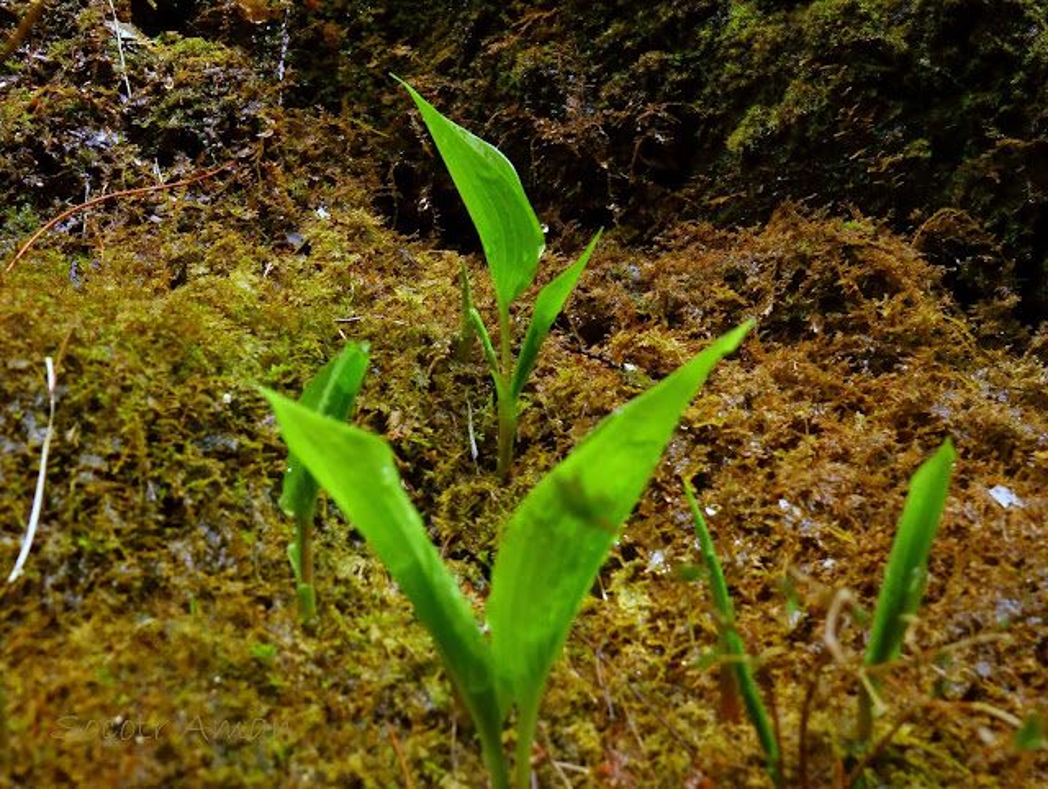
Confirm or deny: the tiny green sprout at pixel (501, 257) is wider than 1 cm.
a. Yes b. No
a. Yes
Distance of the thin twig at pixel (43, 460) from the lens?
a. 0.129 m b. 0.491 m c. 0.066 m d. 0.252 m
a. 0.129 m
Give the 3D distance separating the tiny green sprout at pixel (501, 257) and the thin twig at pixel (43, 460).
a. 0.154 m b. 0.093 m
b. 0.093 m
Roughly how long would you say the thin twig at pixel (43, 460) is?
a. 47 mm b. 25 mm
a. 47 mm
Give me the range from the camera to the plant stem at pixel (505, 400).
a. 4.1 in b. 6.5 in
b. 6.5 in
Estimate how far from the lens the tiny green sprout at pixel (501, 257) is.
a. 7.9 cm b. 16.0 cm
b. 16.0 cm
